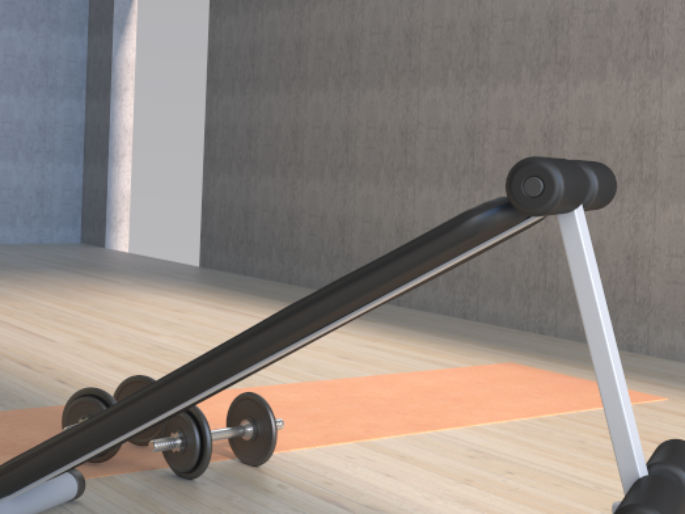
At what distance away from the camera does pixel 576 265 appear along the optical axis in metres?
1.74

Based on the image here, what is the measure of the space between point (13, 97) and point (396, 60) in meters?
3.89

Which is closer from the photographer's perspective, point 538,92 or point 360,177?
point 538,92

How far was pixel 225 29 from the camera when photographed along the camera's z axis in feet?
24.1

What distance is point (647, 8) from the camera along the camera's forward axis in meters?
4.68

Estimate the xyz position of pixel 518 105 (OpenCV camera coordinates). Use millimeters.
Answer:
(801, -691, 5278)

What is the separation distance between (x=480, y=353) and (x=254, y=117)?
9.75 ft

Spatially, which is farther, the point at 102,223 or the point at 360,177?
the point at 102,223

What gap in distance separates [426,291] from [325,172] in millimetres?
1066

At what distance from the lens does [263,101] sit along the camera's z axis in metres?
6.99

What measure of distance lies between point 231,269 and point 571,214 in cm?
568

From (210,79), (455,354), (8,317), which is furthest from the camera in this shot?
(210,79)

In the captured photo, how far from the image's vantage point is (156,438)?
113 inches

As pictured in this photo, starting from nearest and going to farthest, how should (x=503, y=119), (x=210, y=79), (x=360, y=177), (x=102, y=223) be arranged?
(x=503, y=119) < (x=360, y=177) < (x=210, y=79) < (x=102, y=223)

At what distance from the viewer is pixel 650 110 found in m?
4.68

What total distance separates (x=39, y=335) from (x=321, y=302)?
3066 millimetres

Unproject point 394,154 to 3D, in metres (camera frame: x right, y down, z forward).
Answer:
(0.27, -0.53, 5.99)

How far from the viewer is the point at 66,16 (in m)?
8.90

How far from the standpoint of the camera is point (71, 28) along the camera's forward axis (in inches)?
352

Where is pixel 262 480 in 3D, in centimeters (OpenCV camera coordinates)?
(-18, 51, 266)

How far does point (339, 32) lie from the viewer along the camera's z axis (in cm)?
636

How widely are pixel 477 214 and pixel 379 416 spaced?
5.90 feet
